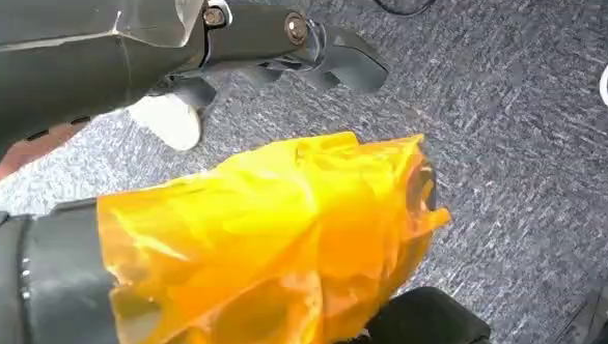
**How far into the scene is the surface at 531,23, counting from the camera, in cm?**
Somewhere near 74.1 cm.

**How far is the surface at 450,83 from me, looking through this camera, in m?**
About 0.793 m.

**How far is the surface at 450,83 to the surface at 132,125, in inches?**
Looks like 34.1 in.

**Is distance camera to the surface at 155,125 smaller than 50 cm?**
no

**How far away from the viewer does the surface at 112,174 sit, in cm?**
124.3 cm.

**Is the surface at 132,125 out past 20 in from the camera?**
yes

